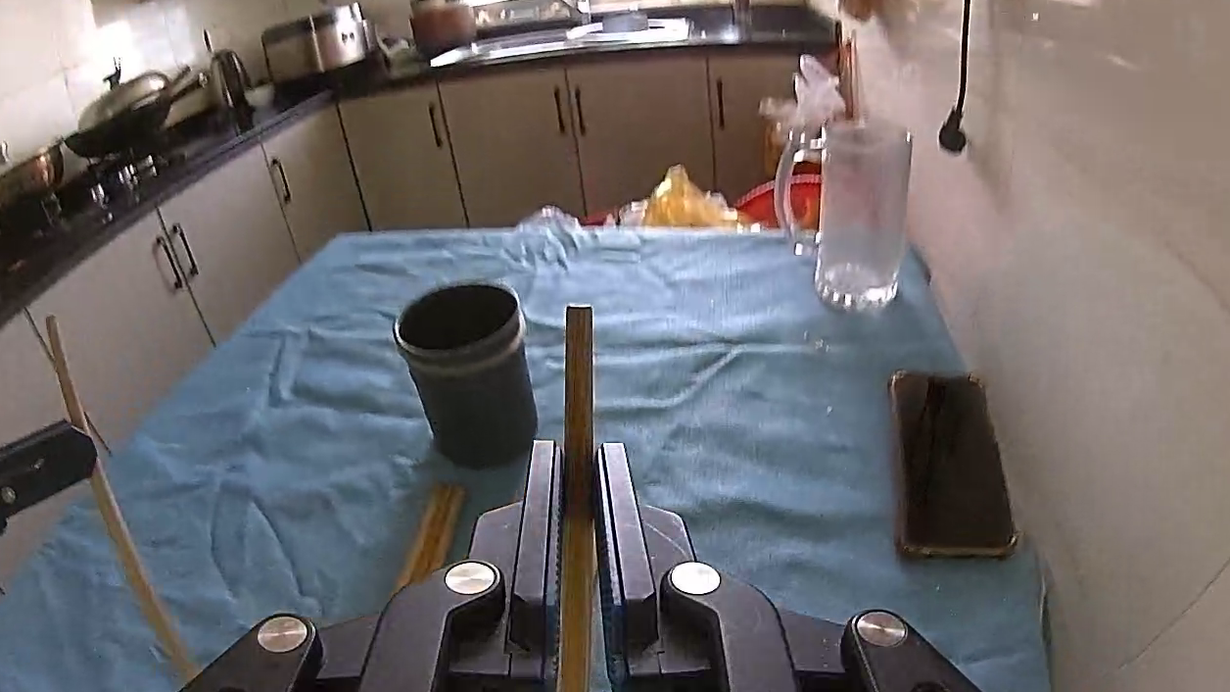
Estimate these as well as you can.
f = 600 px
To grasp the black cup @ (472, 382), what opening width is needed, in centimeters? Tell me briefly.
The true width of the black cup @ (472, 382) is 7.2 centimeters.
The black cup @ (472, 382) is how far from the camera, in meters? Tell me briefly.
The camera sees the black cup @ (472, 382) at a depth of 0.358 meters.
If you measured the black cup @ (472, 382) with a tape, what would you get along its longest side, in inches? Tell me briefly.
The estimated length of the black cup @ (472, 382) is 4.9 inches.
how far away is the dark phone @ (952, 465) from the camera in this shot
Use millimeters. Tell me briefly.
The z-distance from the camera to the dark phone @ (952, 465) is 319 millimeters.
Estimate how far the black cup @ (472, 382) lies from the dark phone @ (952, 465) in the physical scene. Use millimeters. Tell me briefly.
The distance separating the dark phone @ (952, 465) and the black cup @ (472, 382) is roughly 311 millimeters.
